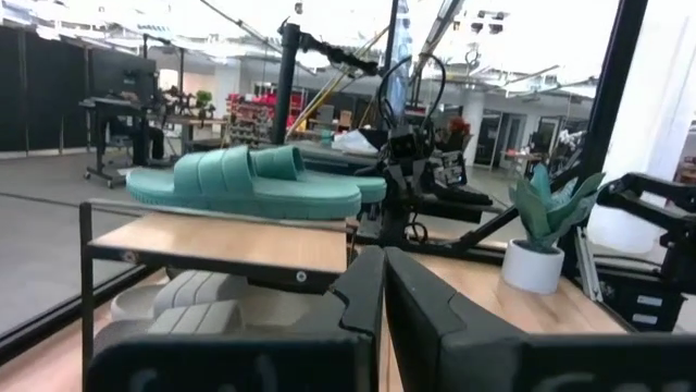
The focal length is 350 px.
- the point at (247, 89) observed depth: 4.02 metres.
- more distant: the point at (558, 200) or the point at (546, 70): The point at (546, 70).
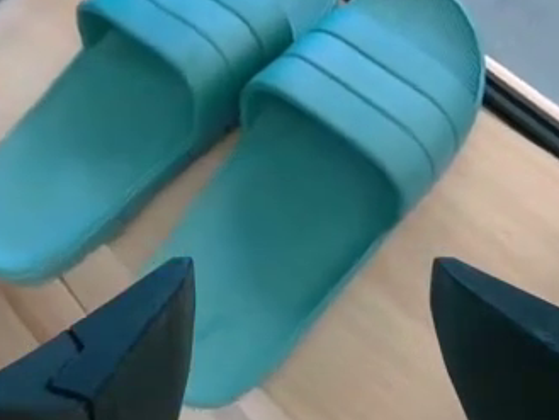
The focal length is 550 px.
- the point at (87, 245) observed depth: 0.29 metres.
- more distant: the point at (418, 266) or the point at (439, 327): The point at (418, 266).
